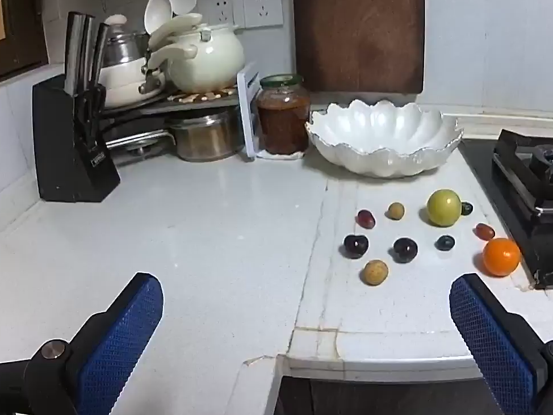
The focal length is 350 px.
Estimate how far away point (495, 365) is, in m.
0.074
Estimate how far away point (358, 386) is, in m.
0.307
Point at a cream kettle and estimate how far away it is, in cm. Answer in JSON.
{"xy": [204, 58], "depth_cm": 60.1}
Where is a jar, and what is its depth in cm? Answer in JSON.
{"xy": [283, 101], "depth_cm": 62.2}
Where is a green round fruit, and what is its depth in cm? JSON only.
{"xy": [444, 206], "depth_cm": 42.1}
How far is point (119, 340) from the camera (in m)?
0.078
